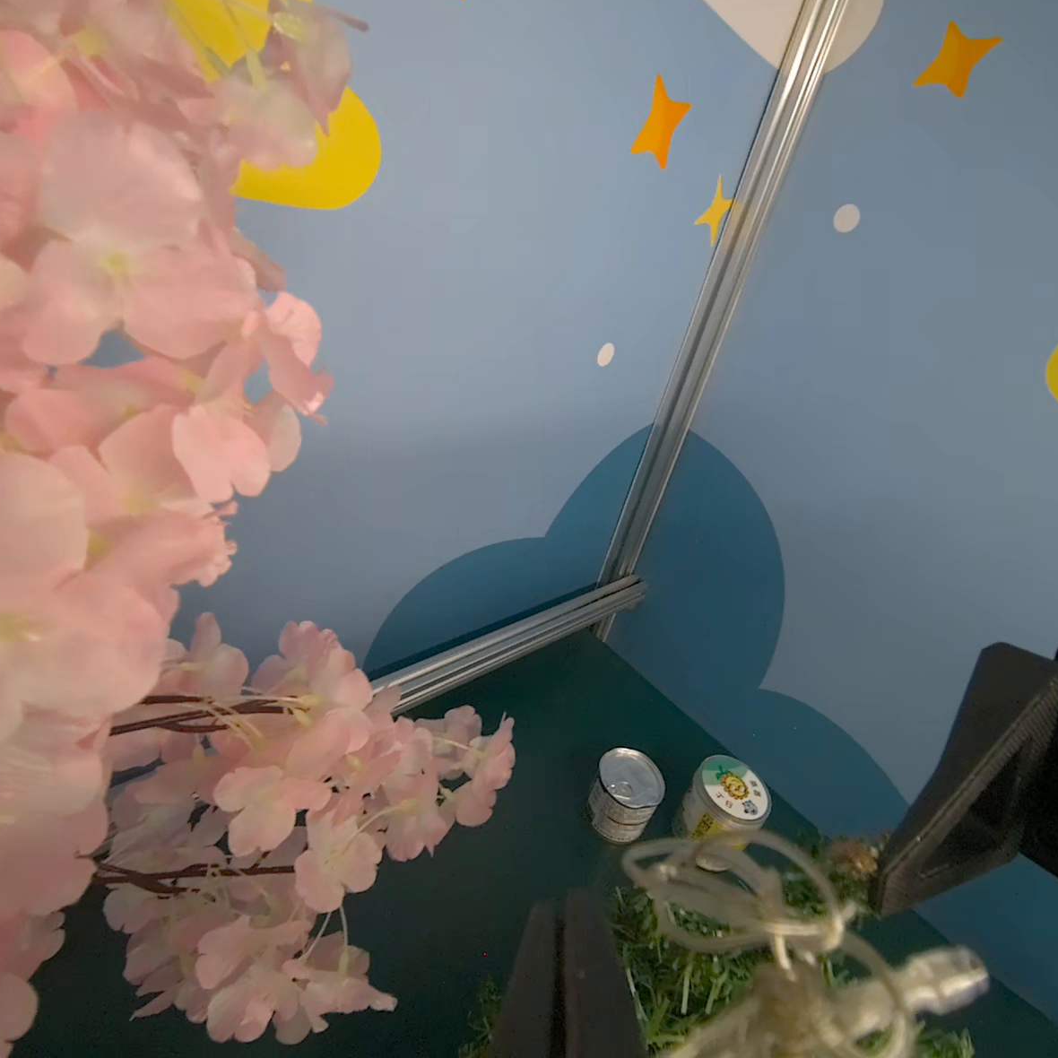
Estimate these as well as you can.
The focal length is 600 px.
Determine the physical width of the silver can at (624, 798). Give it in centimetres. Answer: About 7.0 cm
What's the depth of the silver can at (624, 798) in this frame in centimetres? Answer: About 62.4 cm
